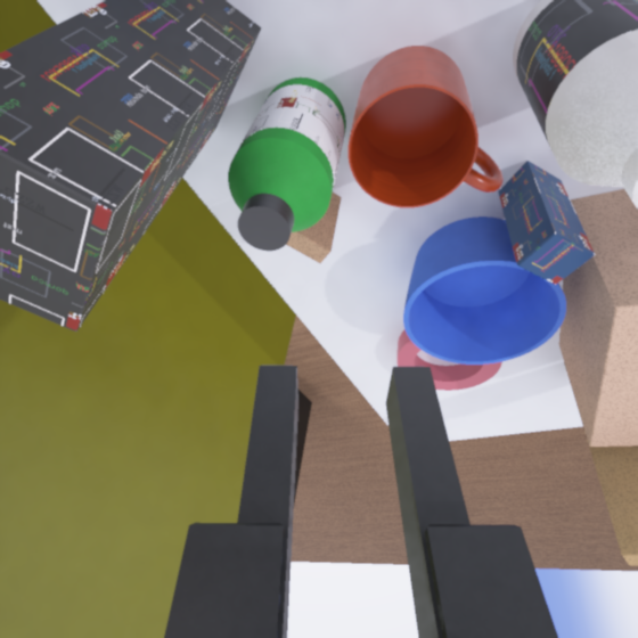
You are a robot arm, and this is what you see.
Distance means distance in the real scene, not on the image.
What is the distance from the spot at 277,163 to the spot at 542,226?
Roughly 17.5 cm
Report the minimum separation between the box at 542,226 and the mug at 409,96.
Roughly 2.5 cm
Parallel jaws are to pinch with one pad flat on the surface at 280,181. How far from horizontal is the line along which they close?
Roughly 36 degrees
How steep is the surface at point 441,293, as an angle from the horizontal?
Roughly 1 degree
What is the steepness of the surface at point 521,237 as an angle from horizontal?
Roughly 90 degrees
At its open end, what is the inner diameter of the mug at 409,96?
Roughly 7.5 cm
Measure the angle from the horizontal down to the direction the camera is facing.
Roughly 41 degrees
